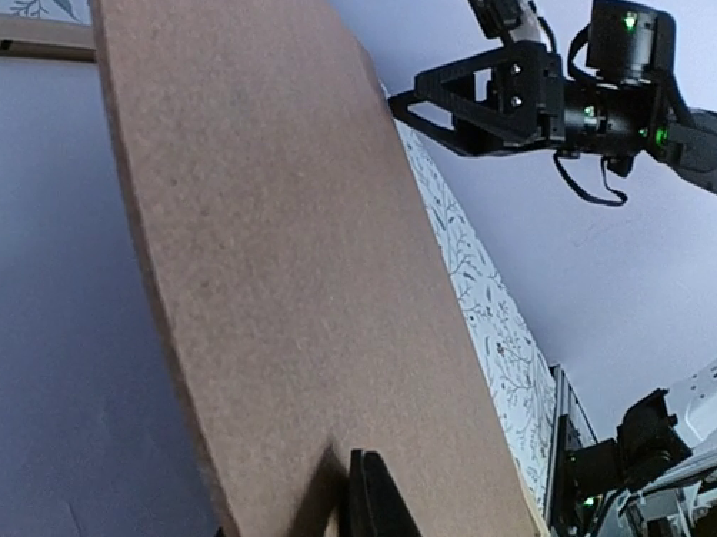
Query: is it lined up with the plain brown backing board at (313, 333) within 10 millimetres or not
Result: no
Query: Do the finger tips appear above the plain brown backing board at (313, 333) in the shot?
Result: no
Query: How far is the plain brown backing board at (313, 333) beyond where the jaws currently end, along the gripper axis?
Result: around 0.5 inches
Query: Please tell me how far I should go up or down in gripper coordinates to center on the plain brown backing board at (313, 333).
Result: up: 1.1 inches
